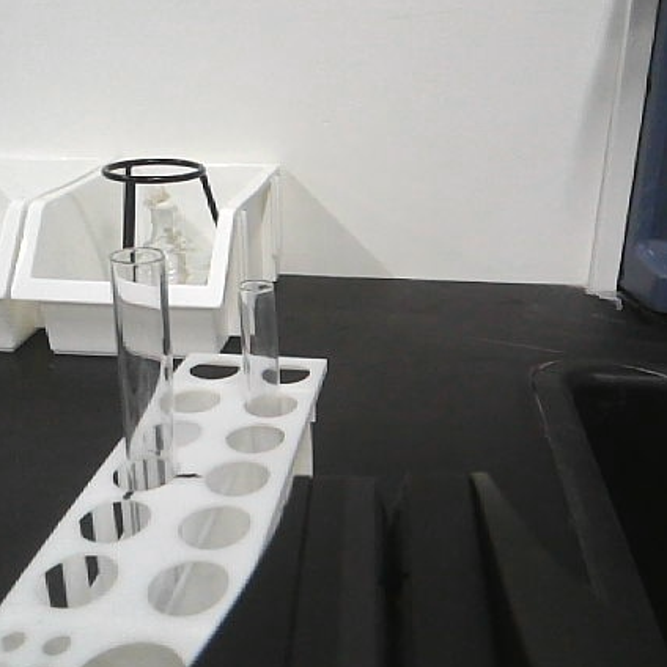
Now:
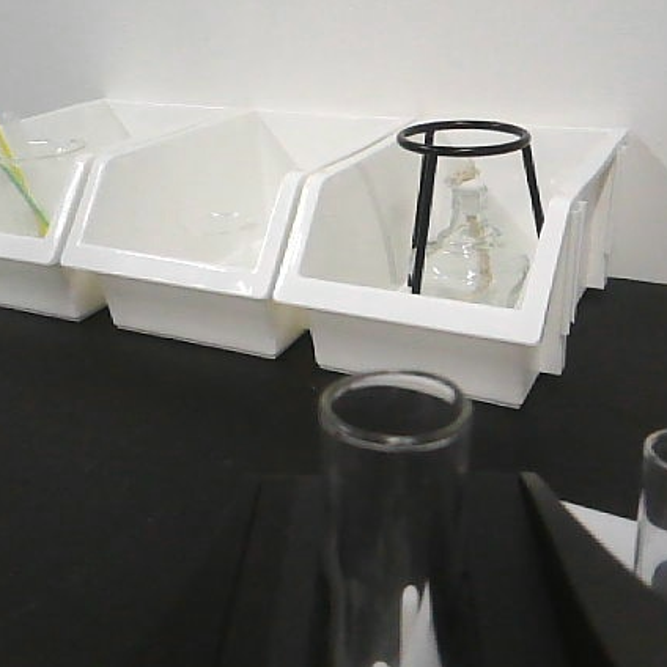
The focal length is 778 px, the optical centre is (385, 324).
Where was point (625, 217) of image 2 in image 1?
[286, 229]
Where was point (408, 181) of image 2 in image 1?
[113, 207]
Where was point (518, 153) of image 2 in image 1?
[197, 180]
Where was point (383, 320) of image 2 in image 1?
[105, 302]
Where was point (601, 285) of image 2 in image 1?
[274, 279]
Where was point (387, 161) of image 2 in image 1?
[94, 191]
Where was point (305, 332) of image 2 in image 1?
[38, 330]
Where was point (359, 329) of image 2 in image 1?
[86, 315]
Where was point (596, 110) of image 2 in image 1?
[255, 151]
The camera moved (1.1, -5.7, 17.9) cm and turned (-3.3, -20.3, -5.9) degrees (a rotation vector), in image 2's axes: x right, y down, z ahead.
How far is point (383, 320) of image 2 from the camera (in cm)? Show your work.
In image 1: (105, 302)
Lens distortion: small
Corrected for the turn = (105, 302) rotated by (3.3, 20.3, 5.9) degrees = (397, 246)
Shift in y = 246 − 320 = -74 px
Pixels from centre = 246 − 324 = -78 px
Depth = (focal length × move down − pixels from centre × move ahead) / shift = (778 × (-5.7) − (-78) × 17.9) / (-74) = (-4434.6 − (-1396.2)) / (-74) = -3038.4 / (-74) = 41.1 cm
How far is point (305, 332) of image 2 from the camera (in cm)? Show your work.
In image 1: (38, 330)
Lens distortion: small
Corrected for the turn = (38, 330) rotated by (3.3, 20.3, 5.9) degrees = (337, 267)
Shift in y = 267 − 332 = -65 px
Pixels from centre = 267 − 324 = -57 px
Depth = (focal length × move down − pixels from centre × move ahead) / shift = (778 × (-5.7) − (-57) × 17.9) / (-65) = (-4434.6 − (-1020.3)) / (-65) = -3414.3 / (-65) = 52.5 cm
